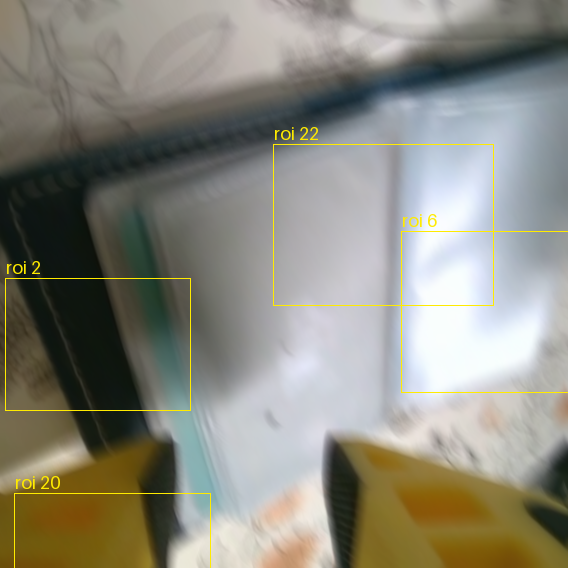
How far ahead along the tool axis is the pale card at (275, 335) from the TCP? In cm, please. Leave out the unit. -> 1.8
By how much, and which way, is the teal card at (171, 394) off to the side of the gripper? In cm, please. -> 1.6 to the left
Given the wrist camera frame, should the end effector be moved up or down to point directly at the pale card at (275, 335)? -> up
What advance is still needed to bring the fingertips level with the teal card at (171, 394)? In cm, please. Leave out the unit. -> 0.5
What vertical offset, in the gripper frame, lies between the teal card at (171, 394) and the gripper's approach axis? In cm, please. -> 1.2 up
